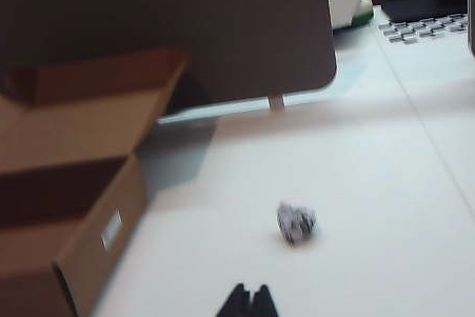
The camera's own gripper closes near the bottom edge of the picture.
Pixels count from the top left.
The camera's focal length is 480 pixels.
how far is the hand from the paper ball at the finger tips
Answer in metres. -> 0.337
